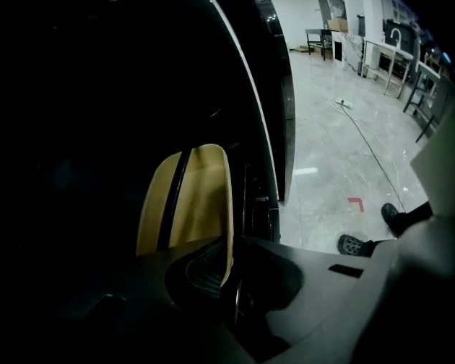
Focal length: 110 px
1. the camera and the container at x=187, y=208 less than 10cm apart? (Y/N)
N
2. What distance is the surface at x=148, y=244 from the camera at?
11.5cm
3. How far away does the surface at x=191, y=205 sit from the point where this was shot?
13.9cm
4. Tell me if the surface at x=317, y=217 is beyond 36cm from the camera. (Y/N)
Y
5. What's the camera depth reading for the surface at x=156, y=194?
13.5cm
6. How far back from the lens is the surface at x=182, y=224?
13.2cm
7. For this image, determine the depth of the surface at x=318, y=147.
70.2cm
